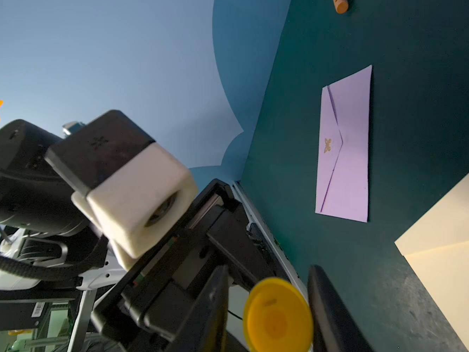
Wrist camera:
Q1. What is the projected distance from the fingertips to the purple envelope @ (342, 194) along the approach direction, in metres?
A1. 0.236 metres

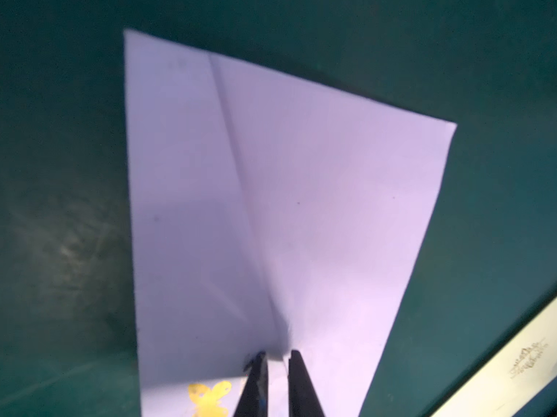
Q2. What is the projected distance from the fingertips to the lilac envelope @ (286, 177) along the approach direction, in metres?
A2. 0.017 metres

